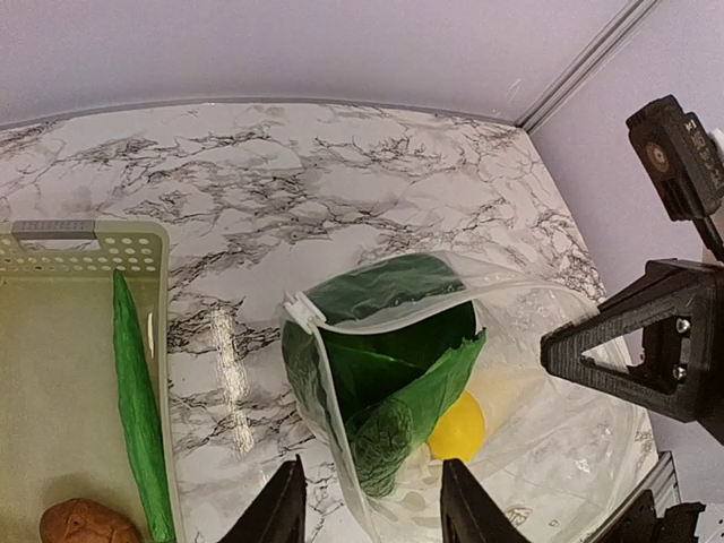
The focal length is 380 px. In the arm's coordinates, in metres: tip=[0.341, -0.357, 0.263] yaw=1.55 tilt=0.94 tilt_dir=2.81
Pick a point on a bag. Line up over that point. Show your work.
Bag: at (386, 342)
Where the gripper would land: (264, 456)
Offset right in the image ≈ 0.027 m
Offset up in the image ≈ 0.056 m
Image right, in the arm's axes = (cos(yaw), sin(yaw)) = (cos(1.55), sin(1.55)) = (0.021, 1.000)
Image up, in the arm's axes = (-sin(yaw), cos(yaw)) = (-1.000, 0.021)
Move = offset right × image right + offset up × image up = 0.027 × (0.021, 1.000) + 0.056 × (-1.000, 0.021) = (-0.055, 0.028) m
Target = tip + move = (0.341, -0.357) + (-0.055, 0.028) = (0.286, -0.329) m
Length of the move = √((-0.055)² + 0.028²) = 0.062 m
Already lined up (within 0.02 m)? 0.062 ≥ 0.02, so no
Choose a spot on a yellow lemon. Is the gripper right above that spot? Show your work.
Yellow lemon: at (458, 434)
Where the gripper would land: (264, 456)
Offset right in the image ≈ 0.164 m
Offset up in the image ≈ 0.019 m
Image right, in the arm's axes = (cos(yaw), sin(yaw)) = (cos(1.55), sin(1.55)) = (0.021, 1.000)
Image up, in the arm's axes = (-sin(yaw), cos(yaw)) = (-1.000, 0.021)
Move = offset right × image right + offset up × image up = 0.164 × (0.021, 1.000) + 0.019 × (-1.000, 0.021) = (-0.016, 0.164) m
Target = tip + move = (0.341, -0.357) + (-0.016, 0.164) = (0.325, -0.193) m
Length of the move = √((-0.016)² + 0.164²) = 0.165 m
Lined up (within 0.02 m)? 0.165 ≥ 0.02, so no
